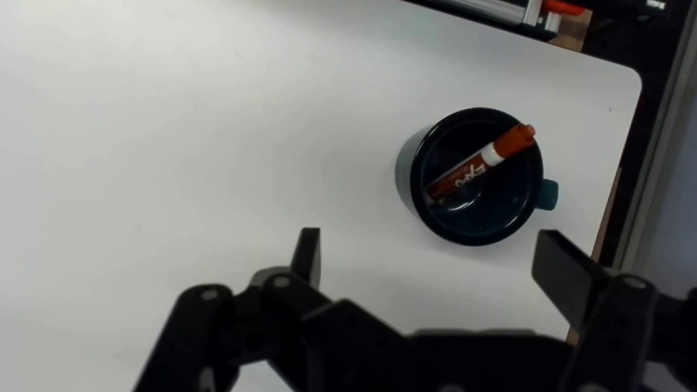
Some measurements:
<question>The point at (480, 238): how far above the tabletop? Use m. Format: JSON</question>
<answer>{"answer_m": 0.085}</answer>
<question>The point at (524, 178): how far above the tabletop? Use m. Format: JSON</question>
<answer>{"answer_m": 0.082}</answer>
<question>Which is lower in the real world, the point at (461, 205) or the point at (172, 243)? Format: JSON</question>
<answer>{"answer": "point at (172, 243)"}</answer>
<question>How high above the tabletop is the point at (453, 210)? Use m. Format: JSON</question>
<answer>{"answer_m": 0.028}</answer>
